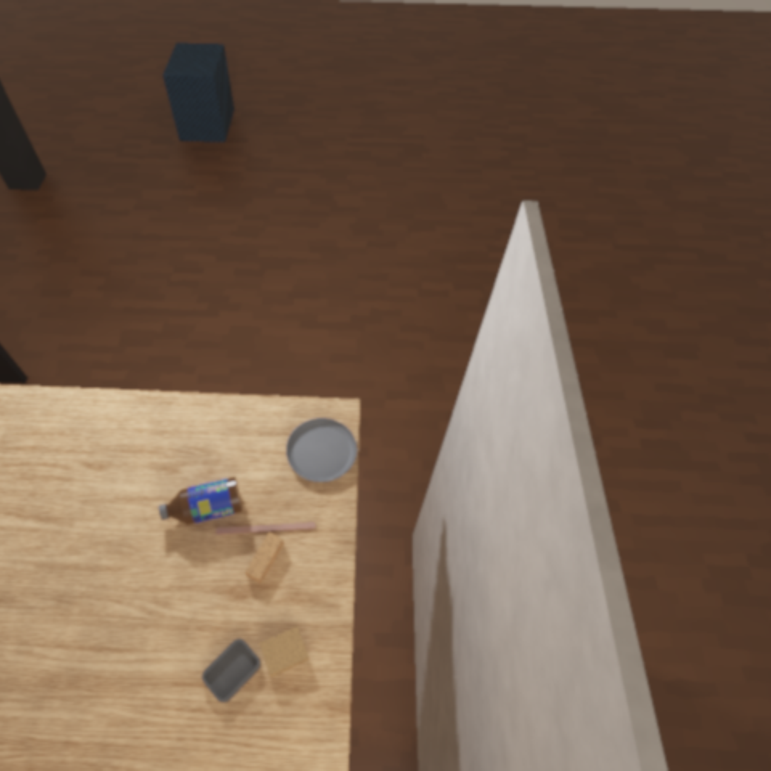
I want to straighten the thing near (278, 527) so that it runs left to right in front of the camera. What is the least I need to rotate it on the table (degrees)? 6
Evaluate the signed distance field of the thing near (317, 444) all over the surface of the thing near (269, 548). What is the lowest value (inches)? 5.0
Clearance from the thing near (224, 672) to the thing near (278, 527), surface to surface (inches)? 7.4
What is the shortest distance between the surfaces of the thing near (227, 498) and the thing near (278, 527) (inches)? 0.7
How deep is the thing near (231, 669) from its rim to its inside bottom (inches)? 0.4
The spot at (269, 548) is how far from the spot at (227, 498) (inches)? 4.7
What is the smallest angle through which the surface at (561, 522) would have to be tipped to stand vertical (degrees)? 0
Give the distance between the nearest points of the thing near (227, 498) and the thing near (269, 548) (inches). 2.6
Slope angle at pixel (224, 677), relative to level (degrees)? 0
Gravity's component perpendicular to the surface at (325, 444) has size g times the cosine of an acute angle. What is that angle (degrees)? 0
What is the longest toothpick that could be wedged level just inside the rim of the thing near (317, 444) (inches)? 5.6
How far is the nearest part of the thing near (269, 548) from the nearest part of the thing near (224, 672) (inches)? 3.8
